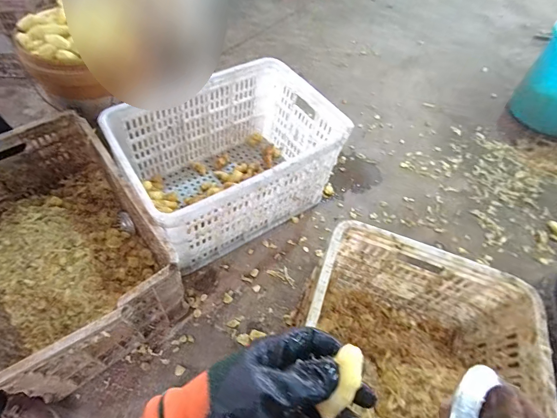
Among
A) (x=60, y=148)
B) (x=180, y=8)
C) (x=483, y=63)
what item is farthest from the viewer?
(x=483, y=63)

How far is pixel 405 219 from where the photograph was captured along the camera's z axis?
100.7cm

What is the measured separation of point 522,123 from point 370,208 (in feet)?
2.37

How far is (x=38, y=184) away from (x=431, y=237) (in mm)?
1090

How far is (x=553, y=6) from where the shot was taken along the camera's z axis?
6.379 ft

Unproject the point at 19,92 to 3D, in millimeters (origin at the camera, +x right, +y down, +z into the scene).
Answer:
(-1003, -451, 1136)

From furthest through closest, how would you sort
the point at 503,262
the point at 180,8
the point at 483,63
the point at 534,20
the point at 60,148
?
the point at 534,20 → the point at 483,63 → the point at 180,8 → the point at 503,262 → the point at 60,148

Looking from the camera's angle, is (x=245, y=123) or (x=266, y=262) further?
(x=245, y=123)

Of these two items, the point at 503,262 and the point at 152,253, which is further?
the point at 503,262

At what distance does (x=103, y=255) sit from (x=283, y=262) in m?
0.46

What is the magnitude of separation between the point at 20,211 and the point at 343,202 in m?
0.89

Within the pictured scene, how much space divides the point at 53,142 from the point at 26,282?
13.23 inches

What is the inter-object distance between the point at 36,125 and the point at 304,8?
4.871 ft

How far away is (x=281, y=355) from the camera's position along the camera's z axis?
0.845 ft

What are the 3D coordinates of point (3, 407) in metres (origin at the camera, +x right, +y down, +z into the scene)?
(-0.511, 0.370, 0.543)

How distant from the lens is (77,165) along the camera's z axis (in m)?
0.81

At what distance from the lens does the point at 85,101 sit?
77.7cm

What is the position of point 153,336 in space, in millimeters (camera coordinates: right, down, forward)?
(-285, 289, 703)

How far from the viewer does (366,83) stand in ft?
4.48

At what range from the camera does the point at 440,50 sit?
1546 millimetres

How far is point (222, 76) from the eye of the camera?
2.809ft

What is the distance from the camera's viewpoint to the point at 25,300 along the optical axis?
2.061 ft

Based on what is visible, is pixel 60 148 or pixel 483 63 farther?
pixel 483 63
